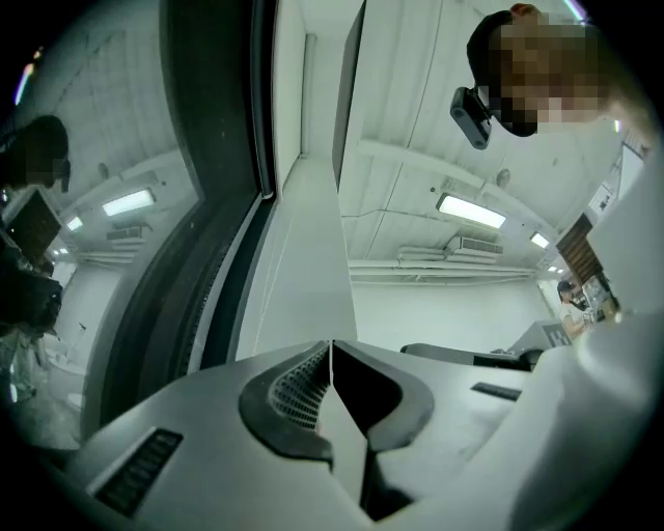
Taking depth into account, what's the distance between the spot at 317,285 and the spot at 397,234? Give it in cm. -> 204.1 cm
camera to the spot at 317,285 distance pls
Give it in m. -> 0.358 m
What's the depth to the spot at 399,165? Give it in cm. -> 137.8 cm
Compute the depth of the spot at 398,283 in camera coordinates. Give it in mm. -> 2342 mm
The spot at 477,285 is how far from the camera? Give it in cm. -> 251.1 cm
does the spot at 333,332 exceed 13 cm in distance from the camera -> Yes
